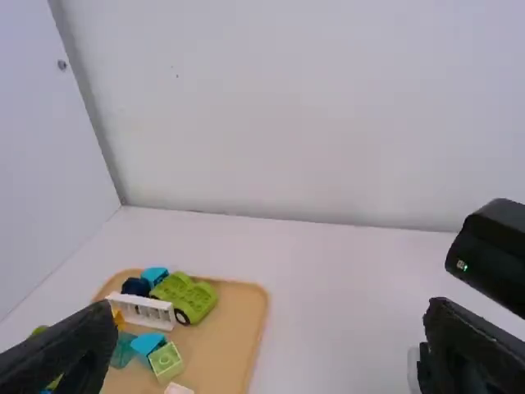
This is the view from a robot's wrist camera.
1. right of the claw: the block @ (165,360)? (yes/no)
No.
2. What lateral offset separates the white Lego brick @ (141,311) from the gripper's fingertips? Give it in cm.
Left 17.8 cm.
3. In gripper-forward terms, how far away is the block @ (165,360) from the tips? Give it in cm.
19.0 cm.
